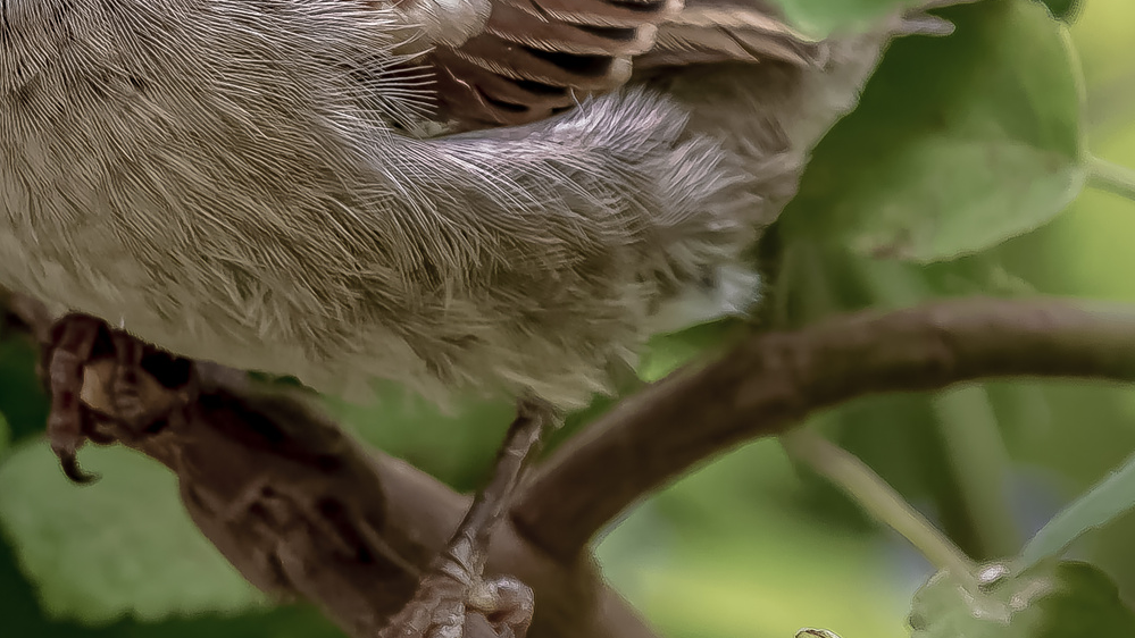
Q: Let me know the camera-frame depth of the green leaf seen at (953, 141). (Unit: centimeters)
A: 16.5 centimetres
